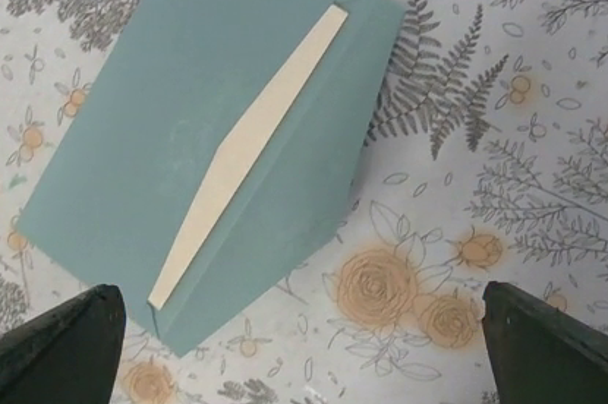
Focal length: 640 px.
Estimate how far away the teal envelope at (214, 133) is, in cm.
35.6
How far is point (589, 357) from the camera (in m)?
0.096
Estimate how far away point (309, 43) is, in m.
0.326
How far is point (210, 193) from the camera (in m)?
0.343
